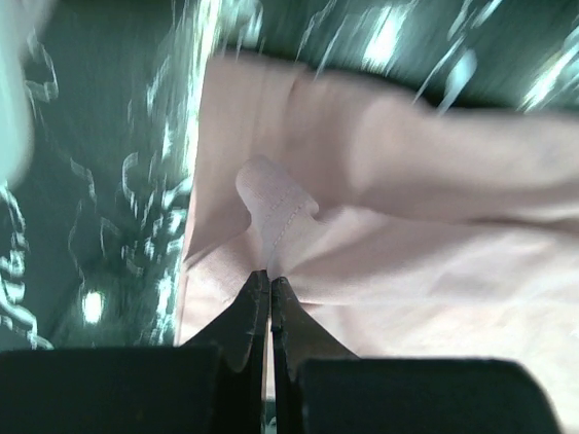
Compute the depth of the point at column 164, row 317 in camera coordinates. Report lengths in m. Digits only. 0.304
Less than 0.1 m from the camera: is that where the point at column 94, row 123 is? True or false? false
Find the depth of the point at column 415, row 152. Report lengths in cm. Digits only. 21.1
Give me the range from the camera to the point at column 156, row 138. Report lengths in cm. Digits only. 21.4
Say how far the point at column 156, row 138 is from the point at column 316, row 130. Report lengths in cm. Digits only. 8.5
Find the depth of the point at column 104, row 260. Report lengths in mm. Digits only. 271
